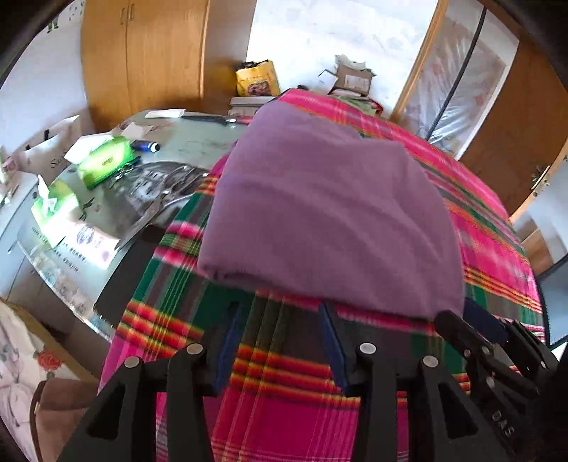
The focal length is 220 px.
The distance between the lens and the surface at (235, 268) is 11.4 centimeters.
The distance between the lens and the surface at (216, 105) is 87.6 centimeters.
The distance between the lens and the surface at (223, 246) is 11.5 centimeters.
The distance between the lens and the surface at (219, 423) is 10.0 centimeters.
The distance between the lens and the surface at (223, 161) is 22.6 centimeters.
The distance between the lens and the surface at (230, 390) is 11.5 centimeters.
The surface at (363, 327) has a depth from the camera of 15.2 centimeters.
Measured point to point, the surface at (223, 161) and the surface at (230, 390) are 22.1 centimeters apart.
